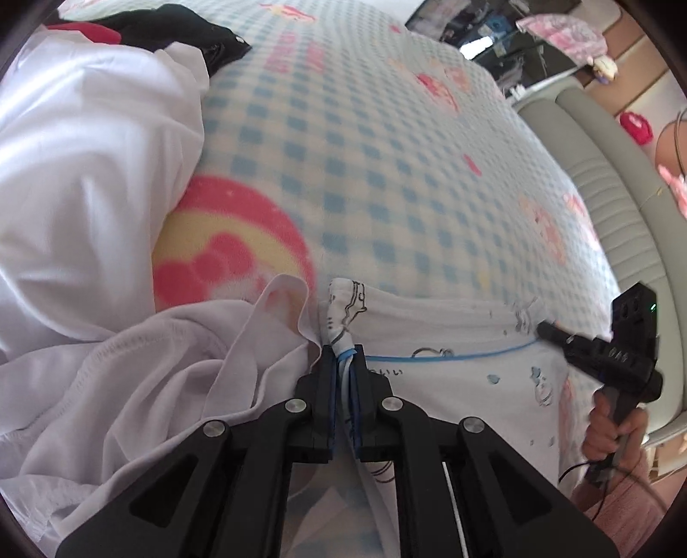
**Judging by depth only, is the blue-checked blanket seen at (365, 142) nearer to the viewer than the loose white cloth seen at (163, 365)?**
No

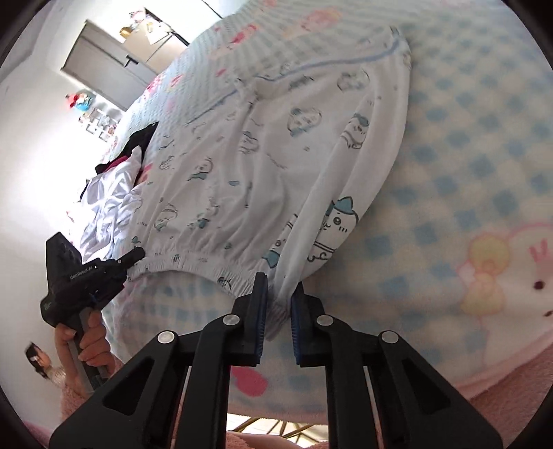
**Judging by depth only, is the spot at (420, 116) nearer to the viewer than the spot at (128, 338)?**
Yes

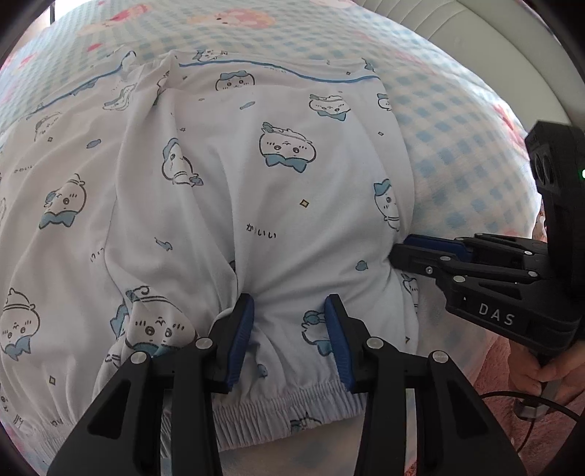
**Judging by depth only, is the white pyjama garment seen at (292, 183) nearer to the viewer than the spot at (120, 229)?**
No

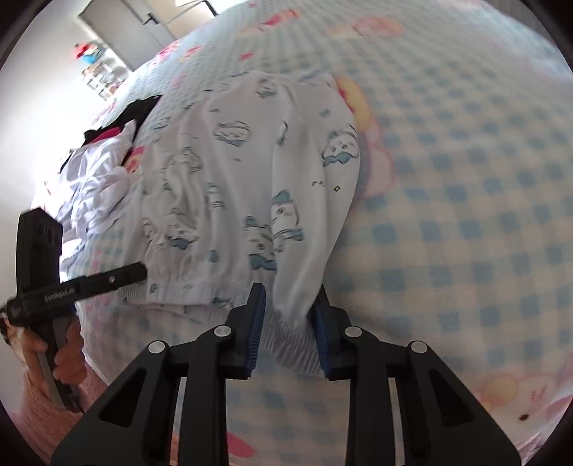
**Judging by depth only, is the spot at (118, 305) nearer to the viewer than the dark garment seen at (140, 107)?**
Yes

